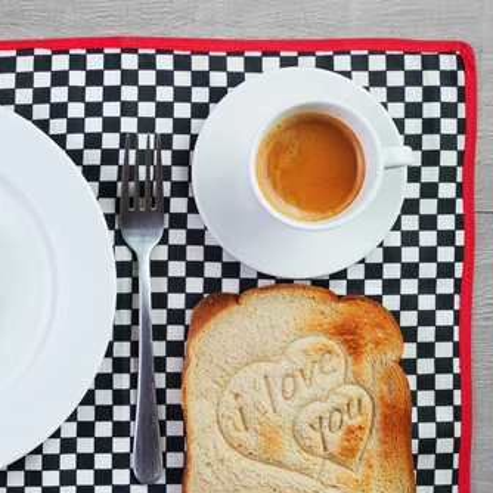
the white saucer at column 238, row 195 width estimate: 0.119 m
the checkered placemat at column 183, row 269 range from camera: 0.732 m
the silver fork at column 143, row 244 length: 0.195 m
